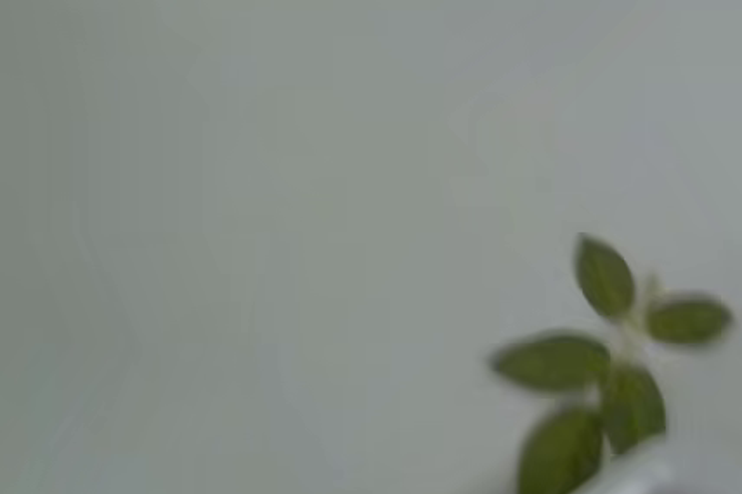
<question>Guess the length of the big green leaf located at (602, 276).</question>
<answer>1.7 inches</answer>
<question>Guess the length of the large green leaf located at (683, 318).</question>
<answer>1.8 inches</answer>
<question>Give me the depth of the big green leaf located at (602, 276).</question>
<answer>14.0 inches</answer>
<question>What's the z-distance of the large green leaf located at (683, 318) from the camera?</question>
<answer>14.0 inches</answer>
